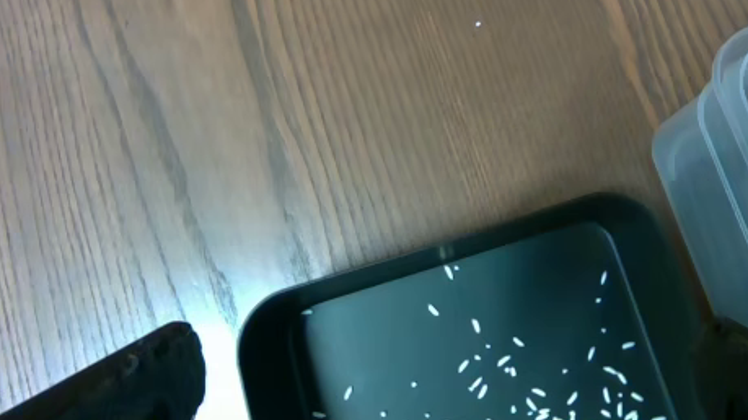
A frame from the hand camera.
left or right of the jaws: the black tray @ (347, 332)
I'm going with left.
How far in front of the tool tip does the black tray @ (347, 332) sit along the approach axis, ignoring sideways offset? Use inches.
4.9 inches.
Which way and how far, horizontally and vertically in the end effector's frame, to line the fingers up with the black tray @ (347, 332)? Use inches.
It's 1.8 inches to the left and 4.5 inches down.
